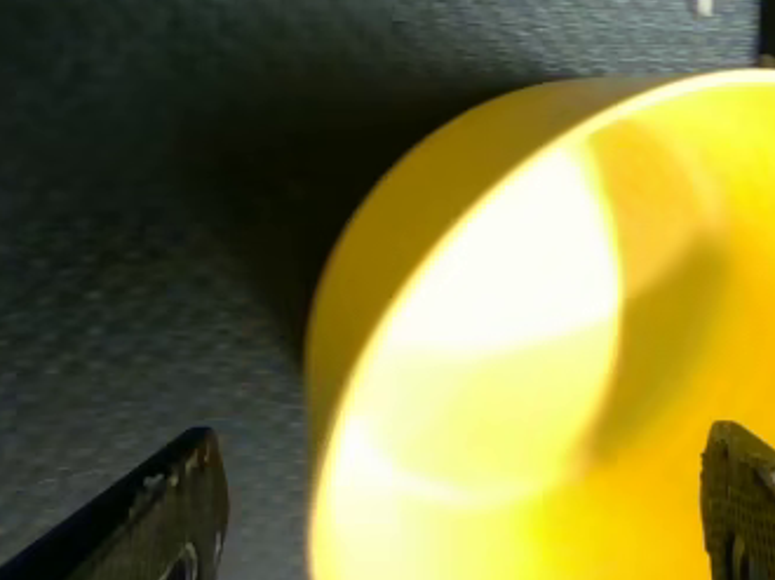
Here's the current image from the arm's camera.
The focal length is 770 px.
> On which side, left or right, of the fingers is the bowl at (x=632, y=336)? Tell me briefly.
Going by the photo, right.
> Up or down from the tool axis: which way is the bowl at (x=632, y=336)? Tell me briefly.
It's down.
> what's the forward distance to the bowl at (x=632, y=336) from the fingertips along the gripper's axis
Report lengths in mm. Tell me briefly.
About 75 millimetres, forward only.
